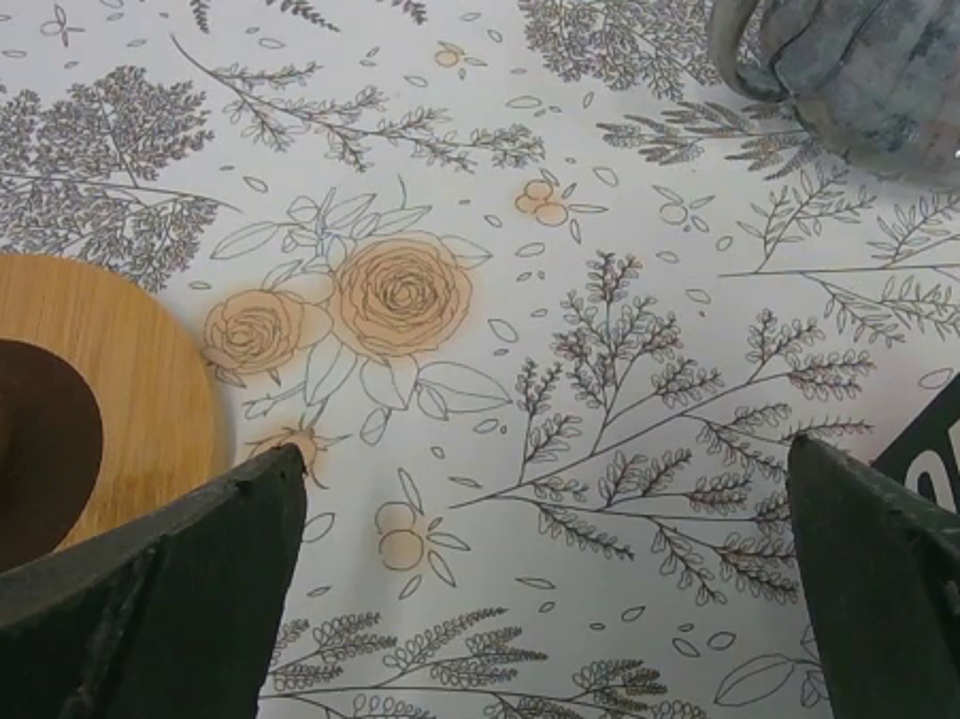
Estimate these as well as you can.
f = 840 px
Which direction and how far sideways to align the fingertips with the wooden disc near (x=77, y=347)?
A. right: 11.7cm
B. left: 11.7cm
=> B. left: 11.7cm
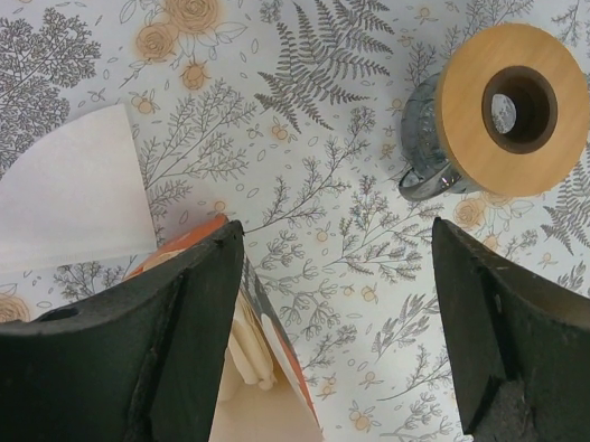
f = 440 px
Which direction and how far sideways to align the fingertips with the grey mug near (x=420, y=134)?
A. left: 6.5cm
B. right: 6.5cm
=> B. right: 6.5cm
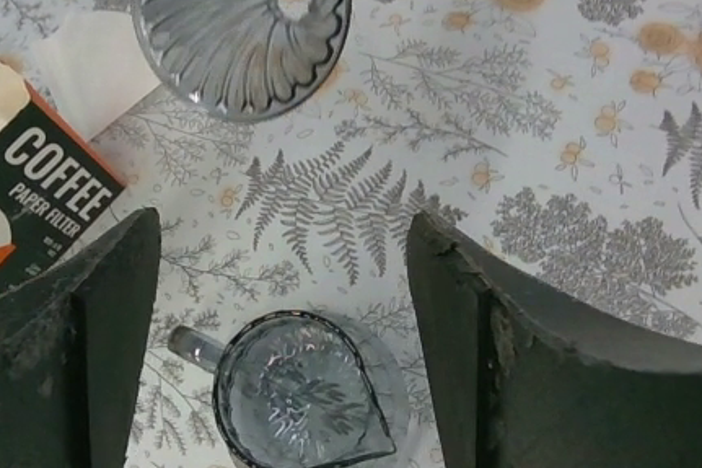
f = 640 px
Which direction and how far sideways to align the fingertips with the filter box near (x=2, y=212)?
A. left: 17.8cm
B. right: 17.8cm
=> A. left: 17.8cm
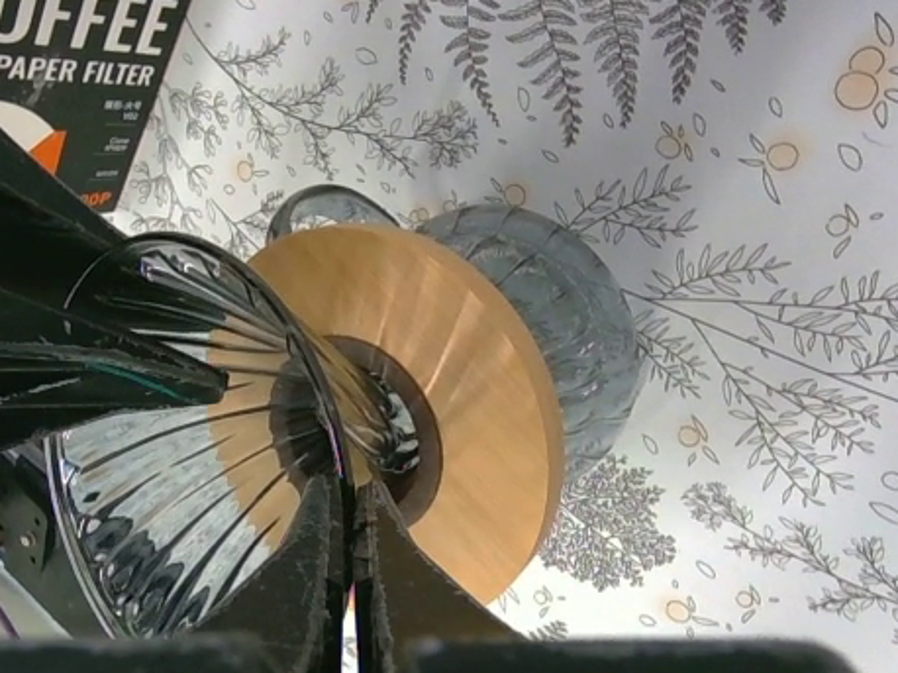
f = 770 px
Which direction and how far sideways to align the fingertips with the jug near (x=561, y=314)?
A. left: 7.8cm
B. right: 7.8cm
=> B. right: 7.8cm
